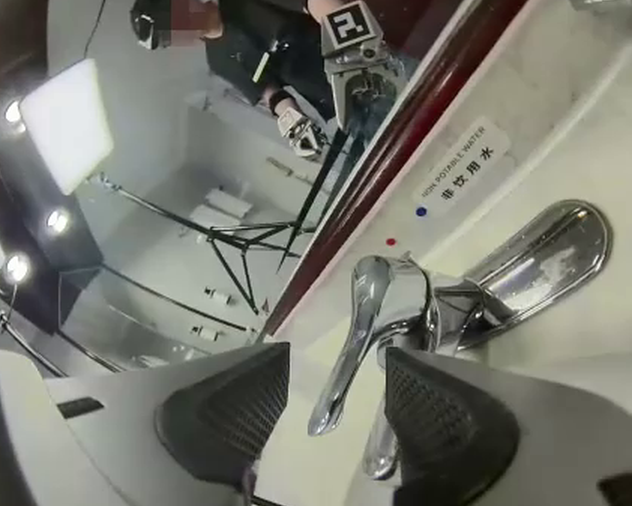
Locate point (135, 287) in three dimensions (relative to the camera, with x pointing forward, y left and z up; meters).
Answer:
(1.209, 1.098, -0.227)

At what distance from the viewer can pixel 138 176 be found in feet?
4.931

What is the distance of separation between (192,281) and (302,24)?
1.429 meters

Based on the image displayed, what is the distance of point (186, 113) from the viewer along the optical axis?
1532mm

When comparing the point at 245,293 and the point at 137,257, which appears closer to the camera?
the point at 245,293

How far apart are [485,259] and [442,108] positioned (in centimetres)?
13.5

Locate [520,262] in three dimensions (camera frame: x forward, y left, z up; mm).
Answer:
(136, -158, -11)

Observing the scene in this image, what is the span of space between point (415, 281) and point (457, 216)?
0.112 metres

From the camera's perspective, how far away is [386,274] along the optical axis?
146 millimetres

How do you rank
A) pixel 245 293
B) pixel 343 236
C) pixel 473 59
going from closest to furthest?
pixel 473 59
pixel 343 236
pixel 245 293

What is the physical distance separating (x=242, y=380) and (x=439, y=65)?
0.702 ft

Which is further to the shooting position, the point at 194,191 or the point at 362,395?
the point at 194,191

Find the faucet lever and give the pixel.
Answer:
[353, 346]

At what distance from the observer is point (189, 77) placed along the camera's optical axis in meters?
1.358

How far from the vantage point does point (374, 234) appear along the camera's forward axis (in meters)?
0.244

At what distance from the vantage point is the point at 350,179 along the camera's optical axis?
0.208 meters

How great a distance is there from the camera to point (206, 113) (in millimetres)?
1524

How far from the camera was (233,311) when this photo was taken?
4.440ft
